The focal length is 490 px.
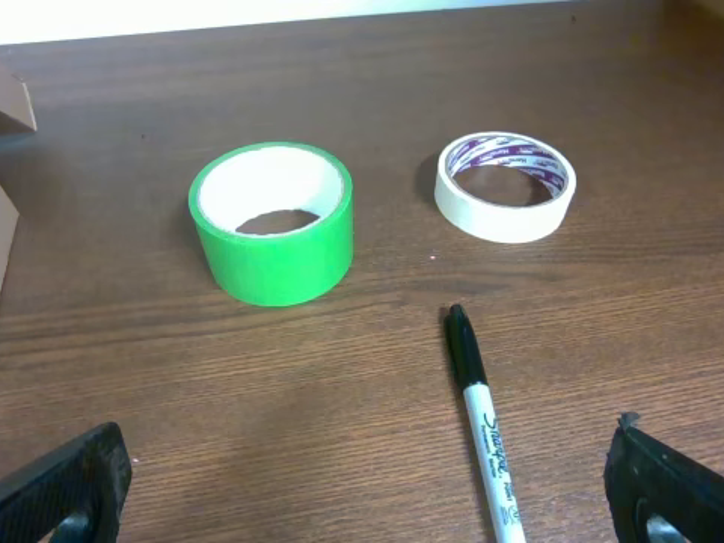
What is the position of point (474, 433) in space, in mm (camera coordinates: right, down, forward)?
(51, 74, 222)

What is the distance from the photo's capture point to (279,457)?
0.220 m

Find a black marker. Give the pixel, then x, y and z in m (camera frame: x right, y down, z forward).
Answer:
(481,415), at (0.055, 0.066, 0.222)

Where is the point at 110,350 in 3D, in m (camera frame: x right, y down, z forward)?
(-0.132, 0.042, 0.259)

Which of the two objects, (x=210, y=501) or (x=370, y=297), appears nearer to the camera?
(x=210, y=501)

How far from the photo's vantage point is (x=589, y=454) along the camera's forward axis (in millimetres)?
220

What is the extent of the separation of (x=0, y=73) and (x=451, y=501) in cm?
40.7

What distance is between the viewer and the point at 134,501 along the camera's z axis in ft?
0.682

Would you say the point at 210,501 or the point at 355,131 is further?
the point at 355,131

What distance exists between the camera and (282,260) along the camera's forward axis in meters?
0.252

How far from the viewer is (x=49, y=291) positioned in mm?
287

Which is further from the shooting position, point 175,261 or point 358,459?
point 175,261

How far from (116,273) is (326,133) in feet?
0.636

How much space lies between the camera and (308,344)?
26.1 cm

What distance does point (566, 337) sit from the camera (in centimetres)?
26.4

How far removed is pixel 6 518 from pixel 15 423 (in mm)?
207

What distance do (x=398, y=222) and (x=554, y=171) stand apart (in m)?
0.114

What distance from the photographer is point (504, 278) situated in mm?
293
